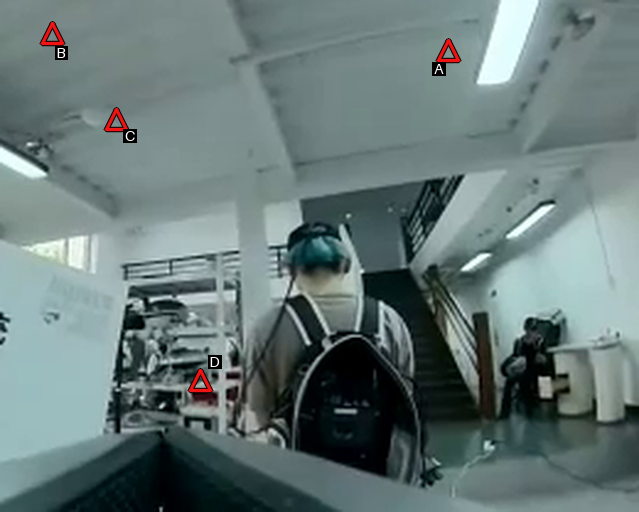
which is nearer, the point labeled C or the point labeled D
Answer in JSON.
{"value": "point labeled C"}
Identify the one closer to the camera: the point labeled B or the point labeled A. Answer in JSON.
{"value": "point labeled B"}
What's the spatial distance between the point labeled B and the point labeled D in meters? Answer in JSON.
{"value_m": 2.52}
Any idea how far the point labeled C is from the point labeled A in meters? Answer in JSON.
{"value_m": 2.18}
